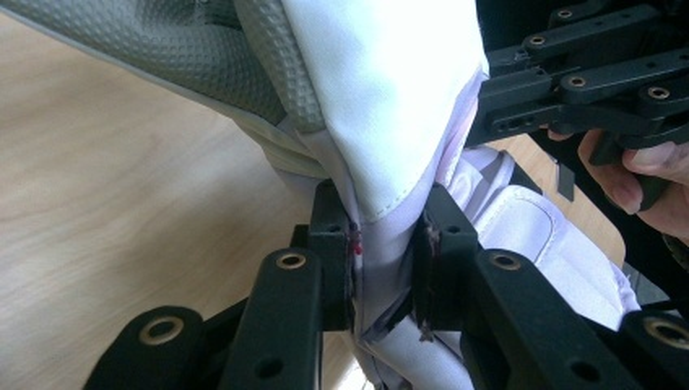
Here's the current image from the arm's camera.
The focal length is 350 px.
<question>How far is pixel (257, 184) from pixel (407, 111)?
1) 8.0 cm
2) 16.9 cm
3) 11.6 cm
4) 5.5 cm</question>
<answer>2</answer>
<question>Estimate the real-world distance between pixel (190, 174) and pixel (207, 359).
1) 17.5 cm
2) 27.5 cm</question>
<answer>1</answer>
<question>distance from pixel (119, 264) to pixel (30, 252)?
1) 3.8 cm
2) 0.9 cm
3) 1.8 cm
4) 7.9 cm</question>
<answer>1</answer>
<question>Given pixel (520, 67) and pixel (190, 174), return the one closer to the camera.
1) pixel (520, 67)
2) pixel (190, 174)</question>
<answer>1</answer>
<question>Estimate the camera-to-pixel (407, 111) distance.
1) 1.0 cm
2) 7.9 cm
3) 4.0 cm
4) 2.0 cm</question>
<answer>2</answer>
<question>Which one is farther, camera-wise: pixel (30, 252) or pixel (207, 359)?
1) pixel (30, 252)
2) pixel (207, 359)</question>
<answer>1</answer>
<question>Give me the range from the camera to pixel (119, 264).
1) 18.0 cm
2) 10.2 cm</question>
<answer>1</answer>
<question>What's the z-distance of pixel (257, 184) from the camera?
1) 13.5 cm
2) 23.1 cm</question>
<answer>2</answer>
